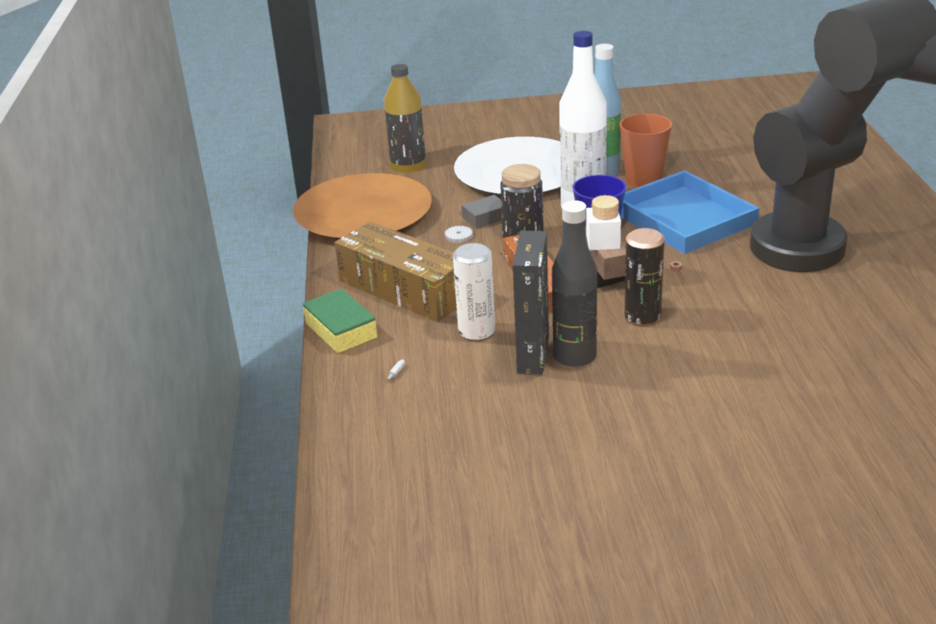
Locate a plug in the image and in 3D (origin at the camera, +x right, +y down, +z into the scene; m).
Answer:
(396, 370), at (-0.097, 0.079, 1.579)

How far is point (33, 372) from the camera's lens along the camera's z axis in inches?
48.63

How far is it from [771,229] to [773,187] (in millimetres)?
223

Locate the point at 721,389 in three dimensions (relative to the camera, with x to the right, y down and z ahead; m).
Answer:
(0.333, 0.101, 1.518)

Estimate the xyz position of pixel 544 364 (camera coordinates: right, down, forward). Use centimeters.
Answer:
(10.4, 7.1, 157.6)

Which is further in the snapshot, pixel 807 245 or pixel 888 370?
pixel 807 245

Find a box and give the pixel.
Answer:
(398, 269)

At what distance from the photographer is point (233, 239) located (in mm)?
3248

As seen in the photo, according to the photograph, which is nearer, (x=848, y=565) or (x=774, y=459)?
(x=848, y=565)

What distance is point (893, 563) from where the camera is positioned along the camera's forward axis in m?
1.243

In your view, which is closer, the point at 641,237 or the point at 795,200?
the point at 641,237

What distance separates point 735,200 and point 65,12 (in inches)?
41.85

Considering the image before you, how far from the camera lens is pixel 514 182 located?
70.76 inches

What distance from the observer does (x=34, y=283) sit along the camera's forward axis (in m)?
1.266

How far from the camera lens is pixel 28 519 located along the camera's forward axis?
117.8cm

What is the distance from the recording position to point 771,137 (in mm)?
1687

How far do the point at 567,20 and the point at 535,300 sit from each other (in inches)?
131.95

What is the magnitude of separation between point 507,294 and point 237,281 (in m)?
1.470

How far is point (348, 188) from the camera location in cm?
205.0
